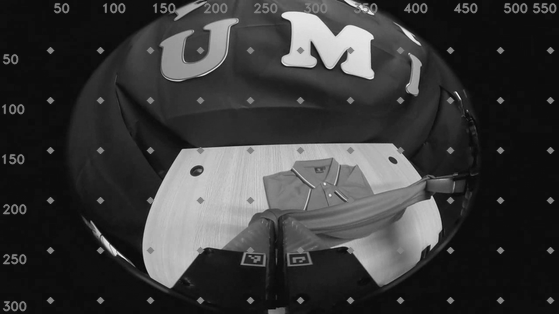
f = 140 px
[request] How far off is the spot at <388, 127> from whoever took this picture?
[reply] 50.4 cm.
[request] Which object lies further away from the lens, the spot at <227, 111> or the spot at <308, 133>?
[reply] The spot at <308, 133>.
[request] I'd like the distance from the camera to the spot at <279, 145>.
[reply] 55.1 cm.
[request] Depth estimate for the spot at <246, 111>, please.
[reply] 43.6 cm.
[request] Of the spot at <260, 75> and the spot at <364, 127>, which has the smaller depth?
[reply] The spot at <260, 75>.
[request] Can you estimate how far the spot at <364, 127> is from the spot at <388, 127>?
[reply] 16.9 cm.
